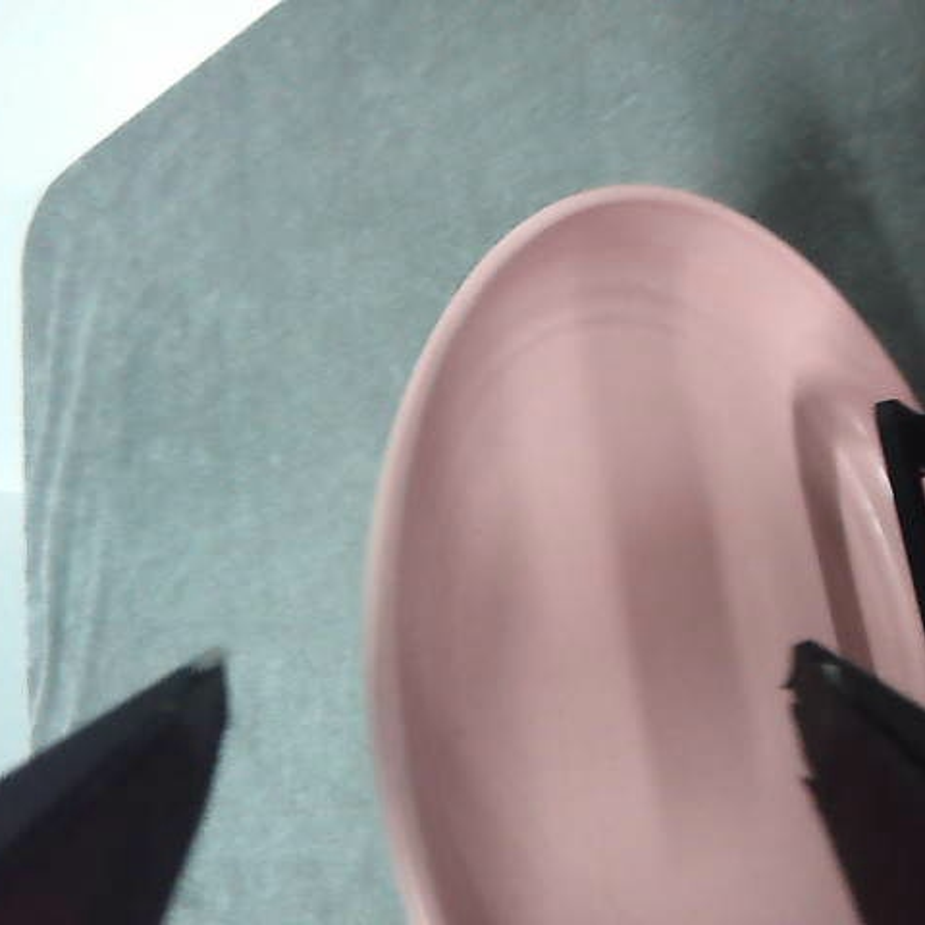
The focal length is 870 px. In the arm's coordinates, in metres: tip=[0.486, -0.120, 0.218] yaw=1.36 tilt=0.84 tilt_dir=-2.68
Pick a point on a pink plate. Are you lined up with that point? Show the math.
Pink plate: pixel (652, 581)
Where the gripper would land, going straight down: (773, 684)
Gap right in the picture ≈ -0.015 m
Gap up in the picture ≈ 0.022 m
Picture right, in the arm's axes = (cos(yaw), sin(yaw)) = (cos(1.36), sin(1.36)) = (0.209, 0.978)
Picture up, in the arm's axes = (-sin(yaw), cos(yaw)) = (-0.978, 0.209)
Move = gap right × picture right + gap up × picture up = -0.015 × (0.209, 0.978) + 0.022 × (-0.978, 0.209) = (-0.025, -0.010) m
New position = tip + move = (0.486, -0.120) + (-0.025, -0.010) = (0.461, -0.130) m
Distance to move = √((-0.025)² + (-0.010)²) = 0.027 m
Lined up (within 0.02 m)? 0.027 ≥ 0.02, so no
